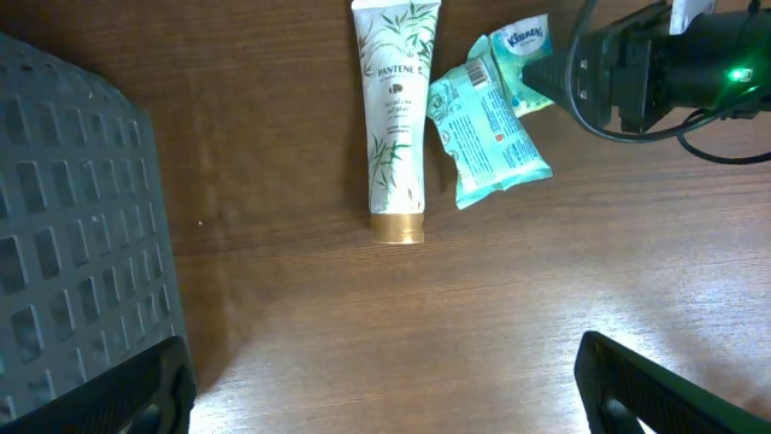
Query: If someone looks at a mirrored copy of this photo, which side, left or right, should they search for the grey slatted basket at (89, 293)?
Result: right
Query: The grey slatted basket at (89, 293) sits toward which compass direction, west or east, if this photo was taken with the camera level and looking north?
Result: west
